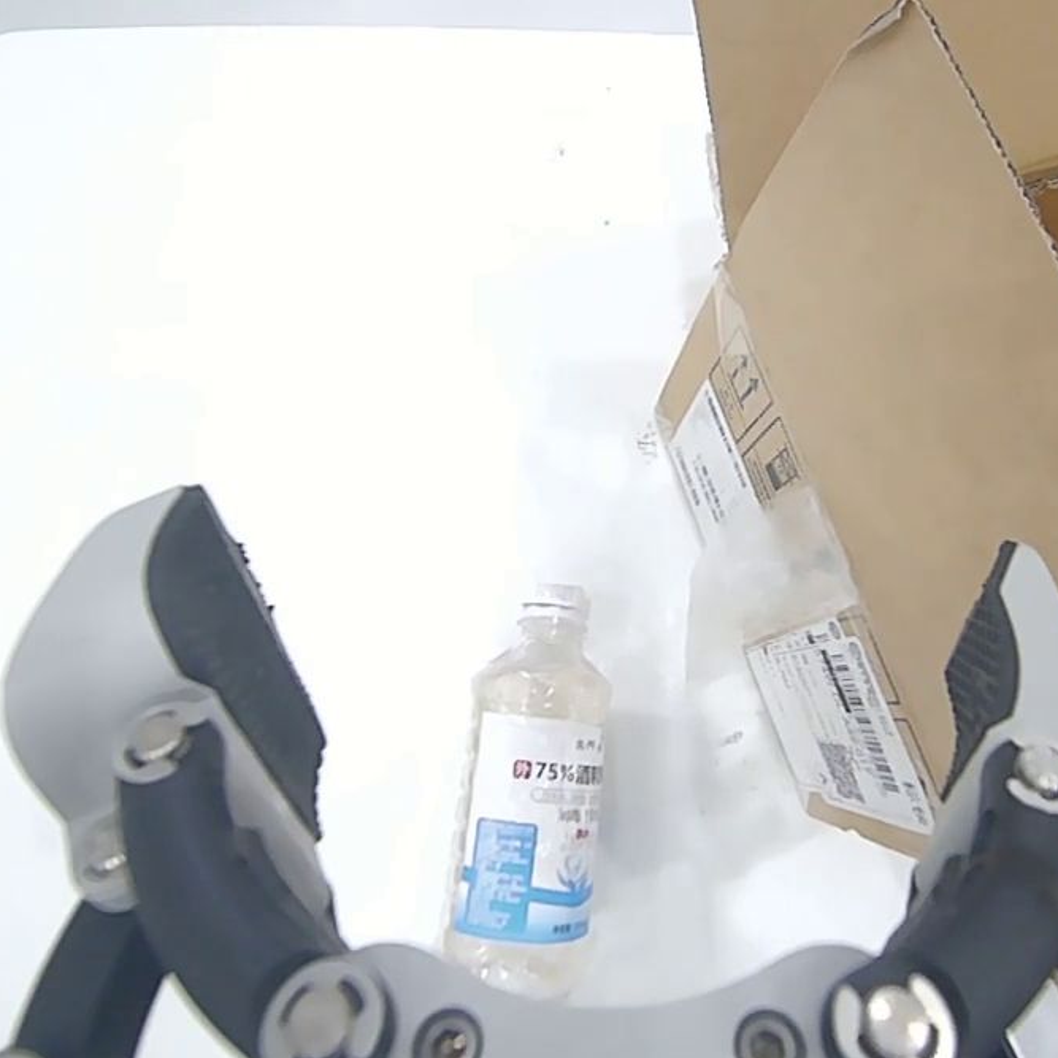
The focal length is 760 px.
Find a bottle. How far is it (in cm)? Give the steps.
Location: (521, 887)
Opposite edges: (463, 782), (600, 795)
Apparent span = sqrt((600 - 463)^2 + (795 - 782)^2) = 138 px
Physical span: about 6.0 cm
Distance from the camera = focal length * physical span / apparent span = 760 * 6.0 / 138 = 33.0 cm
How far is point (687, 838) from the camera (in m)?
0.383
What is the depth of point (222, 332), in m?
0.408
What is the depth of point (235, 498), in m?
0.388
